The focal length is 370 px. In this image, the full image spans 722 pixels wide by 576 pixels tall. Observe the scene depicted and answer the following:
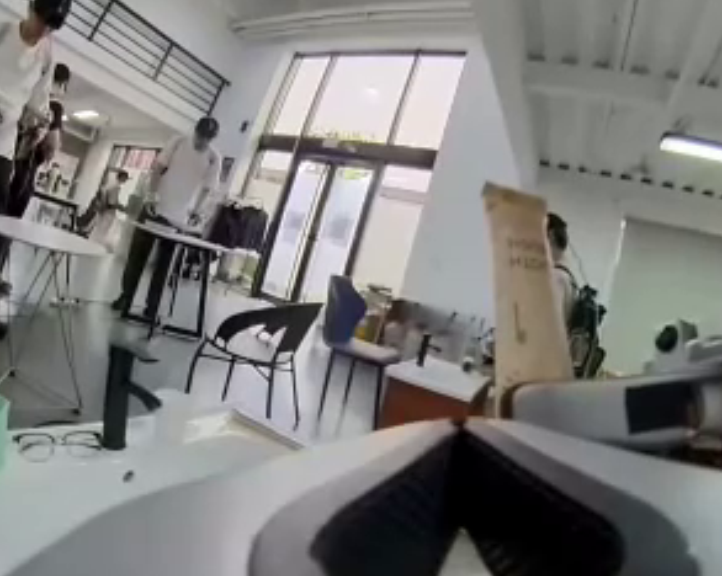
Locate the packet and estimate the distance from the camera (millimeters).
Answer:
(526, 299), 179 millimeters

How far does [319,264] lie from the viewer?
5.037m

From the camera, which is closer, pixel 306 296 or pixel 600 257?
pixel 600 257

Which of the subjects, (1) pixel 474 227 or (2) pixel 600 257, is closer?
(2) pixel 600 257

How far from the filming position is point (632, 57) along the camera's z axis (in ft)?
5.301

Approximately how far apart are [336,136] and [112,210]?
3.517 m

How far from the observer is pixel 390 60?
4.810 metres

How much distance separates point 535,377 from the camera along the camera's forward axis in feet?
0.535

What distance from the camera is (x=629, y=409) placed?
0.412ft

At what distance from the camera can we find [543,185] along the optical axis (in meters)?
3.575

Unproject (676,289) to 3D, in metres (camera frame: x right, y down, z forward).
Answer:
(3.222, 0.098, 3.001)

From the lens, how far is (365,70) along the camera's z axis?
16.313 feet

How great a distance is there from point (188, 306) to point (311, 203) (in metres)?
2.426

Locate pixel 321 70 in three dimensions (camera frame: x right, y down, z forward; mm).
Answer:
(-735, -3359, 5324)

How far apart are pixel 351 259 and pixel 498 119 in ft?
8.269

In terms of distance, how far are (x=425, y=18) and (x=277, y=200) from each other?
129.49 inches

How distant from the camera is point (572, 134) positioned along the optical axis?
2726mm

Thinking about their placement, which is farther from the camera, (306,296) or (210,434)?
(306,296)
